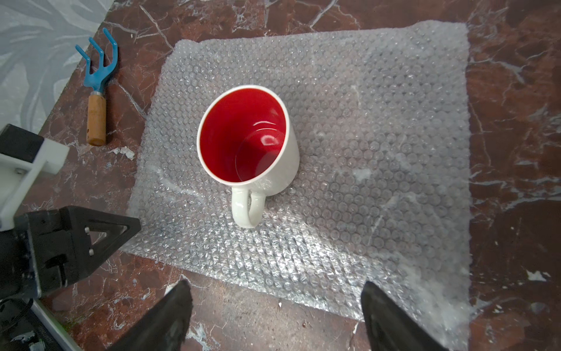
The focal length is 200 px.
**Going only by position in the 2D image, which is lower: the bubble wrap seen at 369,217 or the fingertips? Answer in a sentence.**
In the 2D image, the fingertips appear lower than the bubble wrap seen at 369,217.

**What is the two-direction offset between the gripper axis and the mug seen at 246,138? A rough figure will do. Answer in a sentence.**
Depth aside, aligning with the mug seen at 246,138 needs a move of 34 millimetres left and 24 millimetres up.

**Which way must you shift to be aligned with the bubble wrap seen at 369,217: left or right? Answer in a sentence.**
The bubble wrap seen at 369,217 lies to the gripper's right.

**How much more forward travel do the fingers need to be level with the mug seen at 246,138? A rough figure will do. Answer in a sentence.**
Depth-wise, along the approach, the mug seen at 246,138 lies in front of the fingers by 157 millimetres.

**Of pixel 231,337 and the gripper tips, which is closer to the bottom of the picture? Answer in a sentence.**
Pixel 231,337 is nearer the bottom of the picture than the gripper tips.

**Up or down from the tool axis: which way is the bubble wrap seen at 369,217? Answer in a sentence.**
To aim directly at the bubble wrap seen at 369,217, the end effector must shift, in its own frame, down.

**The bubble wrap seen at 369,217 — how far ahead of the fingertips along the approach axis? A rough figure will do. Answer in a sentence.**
Moving straight along its axis, the tool tip reaches the level of the bubble wrap seen at 369,217 after 104 millimetres.

